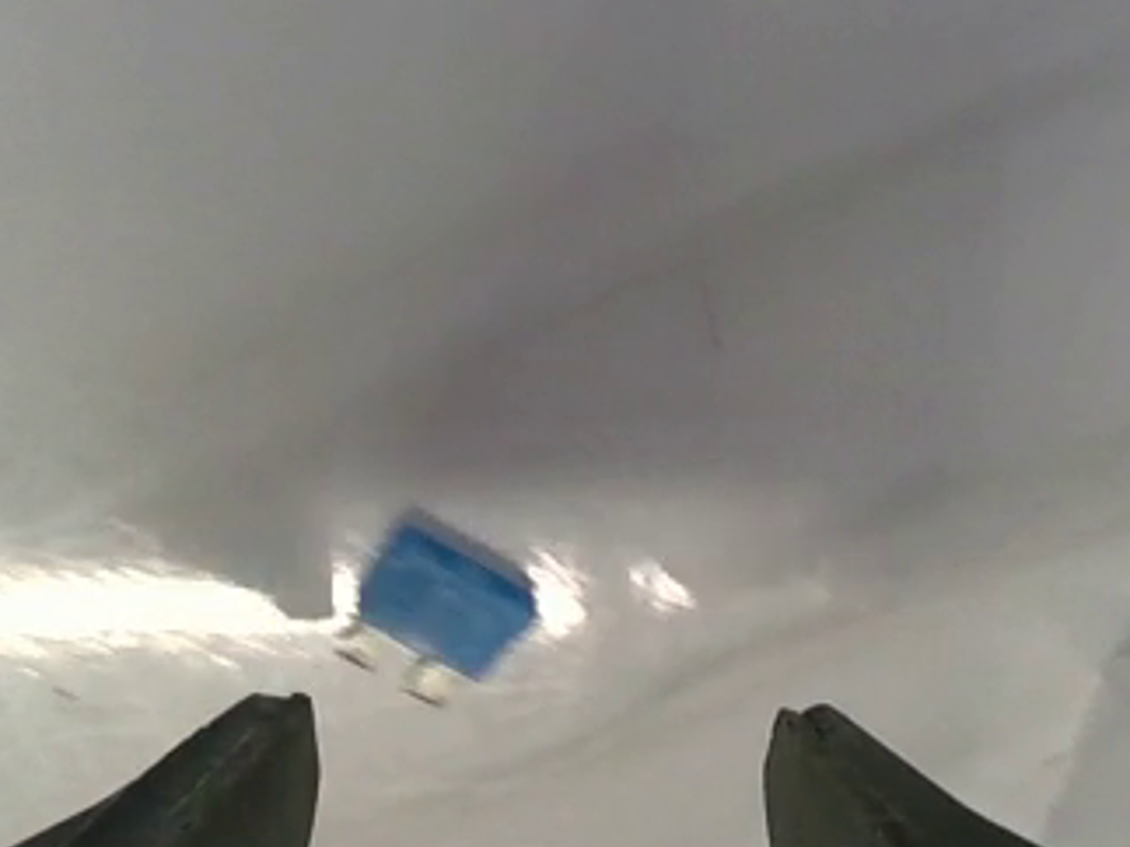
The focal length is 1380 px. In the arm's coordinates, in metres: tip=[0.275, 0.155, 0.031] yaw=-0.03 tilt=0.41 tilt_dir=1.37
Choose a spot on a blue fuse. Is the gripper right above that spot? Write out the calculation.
Blue fuse: at (453, 600)
Where the gripper would land: (508, 646)
Gap right in the picture ≈ -0.006 m
Gap up in the picture ≈ 0.007 m
Picture right, in the arm's axes = (cos(yaw), sin(yaw)) = (cos(-0.03), sin(-0.03)) = (1.000, -0.030)
Picture up, in the arm's axes = (-sin(yaw), cos(yaw)) = (0.030, 1.000)
Move = gap right · picture right + gap up · picture up = -0.006 · (1.000, -0.030) + 0.007 · (0.030, 1.000) = (-0.006, 0.007) m
Goal = tip + move = (0.275, 0.155) + (-0.006, 0.007) = (0.269, 0.162) m
Length of the move = √((-0.006)² + 0.007²) = 0.009 m
Lined up (within 0.02 m)? 0.009 < 0.02, so yes
